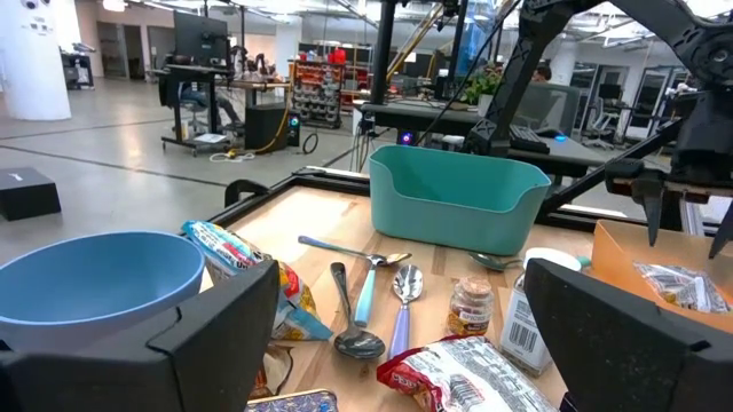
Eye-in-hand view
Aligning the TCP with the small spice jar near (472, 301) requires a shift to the right.
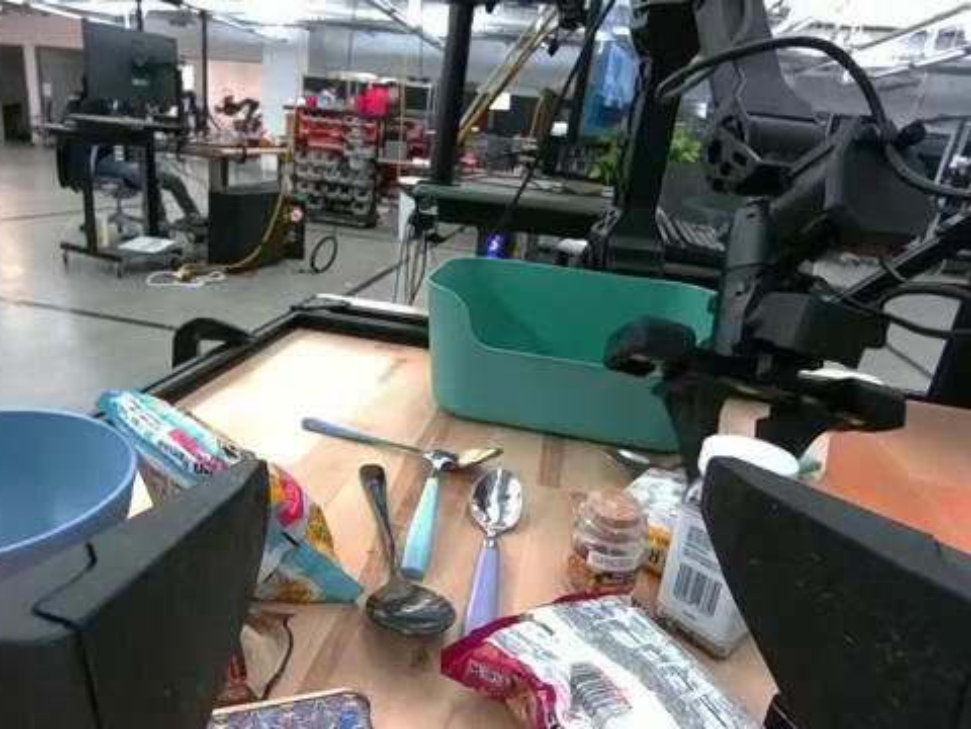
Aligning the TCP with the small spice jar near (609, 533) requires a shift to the right.
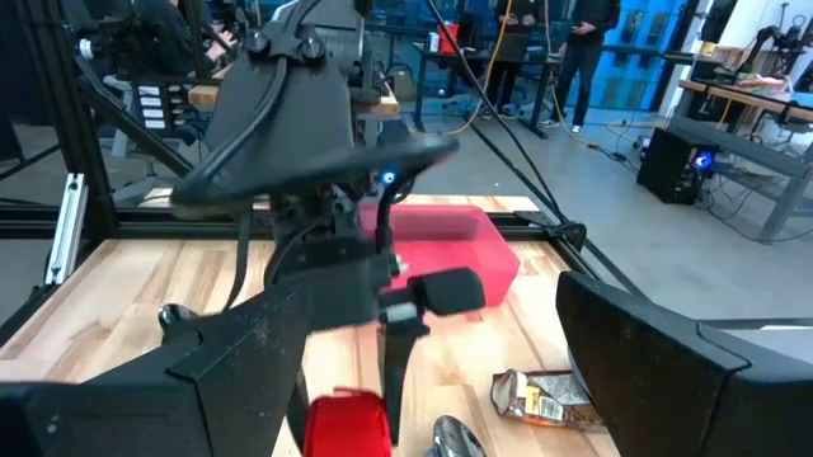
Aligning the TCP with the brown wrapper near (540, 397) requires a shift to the right.
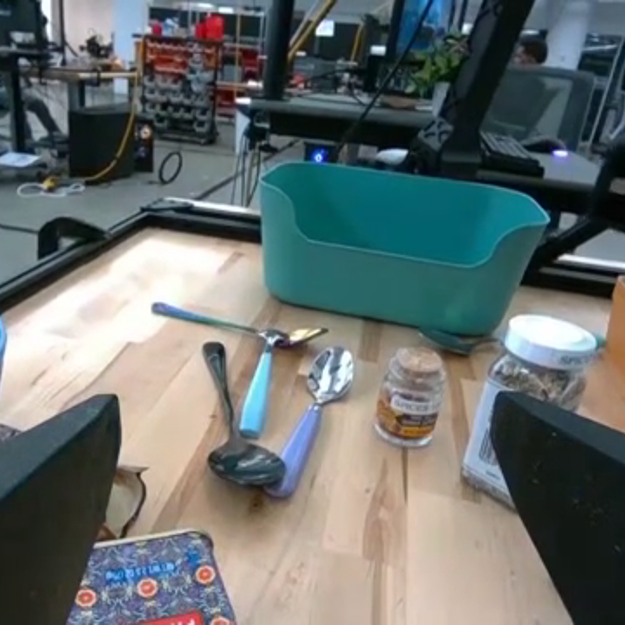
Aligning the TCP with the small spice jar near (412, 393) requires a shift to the right.
